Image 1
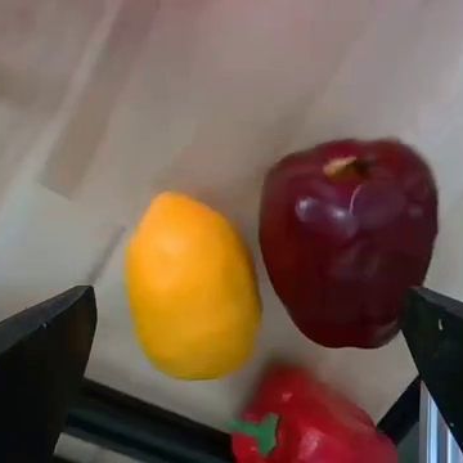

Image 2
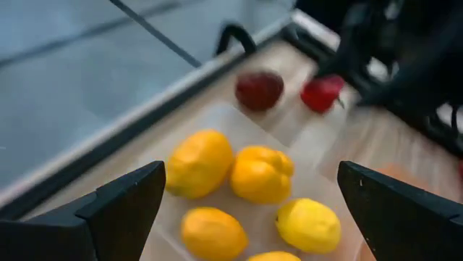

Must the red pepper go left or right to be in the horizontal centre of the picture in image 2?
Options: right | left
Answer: left
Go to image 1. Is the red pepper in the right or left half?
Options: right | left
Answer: right
